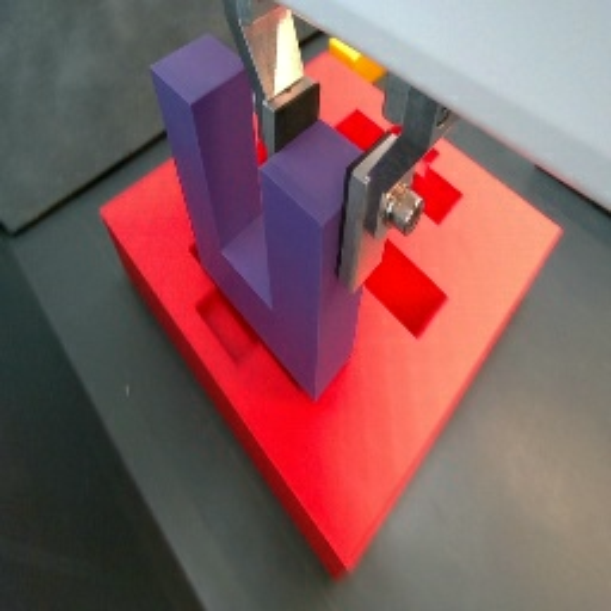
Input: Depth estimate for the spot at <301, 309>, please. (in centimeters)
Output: Around 15.9 cm.
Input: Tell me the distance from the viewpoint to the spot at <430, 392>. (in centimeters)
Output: Around 20.6 cm.
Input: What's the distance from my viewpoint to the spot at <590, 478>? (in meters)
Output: It's about 0.241 m away.
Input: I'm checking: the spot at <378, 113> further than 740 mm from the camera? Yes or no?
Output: No.
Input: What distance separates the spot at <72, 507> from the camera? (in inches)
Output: Its depth is about 6.7 in.
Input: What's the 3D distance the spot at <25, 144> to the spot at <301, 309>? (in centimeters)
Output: Best guess: 29.4 cm.
